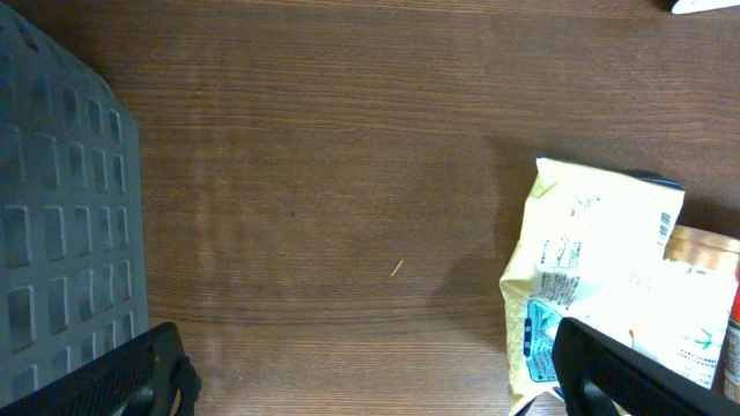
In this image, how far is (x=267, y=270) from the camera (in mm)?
316

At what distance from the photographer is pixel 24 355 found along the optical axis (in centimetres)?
17.7

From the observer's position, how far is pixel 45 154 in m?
0.199

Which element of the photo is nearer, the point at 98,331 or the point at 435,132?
the point at 98,331

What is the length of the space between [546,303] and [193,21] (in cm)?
36.7

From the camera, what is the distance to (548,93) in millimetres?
324

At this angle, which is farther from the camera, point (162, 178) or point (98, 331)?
point (162, 178)

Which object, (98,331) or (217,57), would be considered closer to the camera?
(98,331)

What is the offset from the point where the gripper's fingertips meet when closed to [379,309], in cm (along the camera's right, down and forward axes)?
(0.7, 5.1, 22.3)

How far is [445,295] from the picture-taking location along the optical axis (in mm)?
320

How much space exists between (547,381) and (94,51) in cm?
43.8

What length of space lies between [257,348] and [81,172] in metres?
0.183

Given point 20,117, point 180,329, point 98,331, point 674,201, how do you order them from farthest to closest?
point 180,329 → point 674,201 → point 98,331 → point 20,117

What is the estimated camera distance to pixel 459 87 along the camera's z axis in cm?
32.2

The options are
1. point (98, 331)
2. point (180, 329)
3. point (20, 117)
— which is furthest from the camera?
point (180, 329)

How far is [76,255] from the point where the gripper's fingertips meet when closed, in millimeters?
217

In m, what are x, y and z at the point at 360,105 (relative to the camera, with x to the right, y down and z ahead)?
(-0.010, -0.088, 0.319)

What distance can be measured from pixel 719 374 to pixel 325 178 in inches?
15.01

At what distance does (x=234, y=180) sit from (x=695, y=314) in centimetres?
38.9

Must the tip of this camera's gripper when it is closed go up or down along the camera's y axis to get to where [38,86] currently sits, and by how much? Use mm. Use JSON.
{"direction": "up", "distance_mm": 99}

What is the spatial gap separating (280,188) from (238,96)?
0.282 feet

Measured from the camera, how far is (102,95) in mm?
268

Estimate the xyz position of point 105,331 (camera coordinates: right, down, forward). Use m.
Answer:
(-0.178, 0.082, 0.249)

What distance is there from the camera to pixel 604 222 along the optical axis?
286mm

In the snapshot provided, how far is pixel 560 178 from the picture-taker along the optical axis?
0.291 m

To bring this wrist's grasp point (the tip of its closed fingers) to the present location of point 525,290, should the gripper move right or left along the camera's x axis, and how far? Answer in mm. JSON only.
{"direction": "right", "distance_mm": 122}

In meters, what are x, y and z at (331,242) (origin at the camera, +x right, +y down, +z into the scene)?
(-0.034, 0.028, 0.317)
